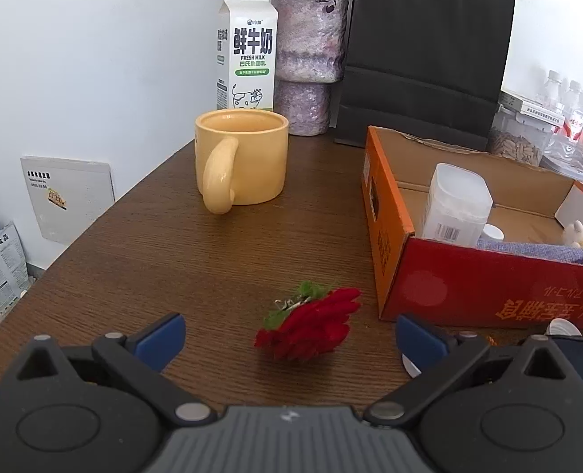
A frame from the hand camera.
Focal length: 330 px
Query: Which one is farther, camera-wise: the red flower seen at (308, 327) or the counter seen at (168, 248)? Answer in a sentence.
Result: Between the red flower seen at (308, 327) and the counter seen at (168, 248), the object deeper in the scene is the counter.
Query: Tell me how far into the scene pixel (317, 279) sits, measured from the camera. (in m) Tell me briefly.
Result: From the viewpoint of this photo, pixel (317, 279) is 0.248m away.
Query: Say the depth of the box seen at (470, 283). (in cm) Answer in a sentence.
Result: Looking through the camera, the box seen at (470, 283) is about 18.4cm away.
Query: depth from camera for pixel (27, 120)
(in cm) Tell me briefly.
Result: In this image, the depth of pixel (27, 120) is roughly 72.0cm.
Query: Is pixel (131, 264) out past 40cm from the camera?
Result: no
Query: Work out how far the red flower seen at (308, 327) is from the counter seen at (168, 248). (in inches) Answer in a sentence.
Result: The red flower seen at (308, 327) and the counter seen at (168, 248) are 6.1in apart.
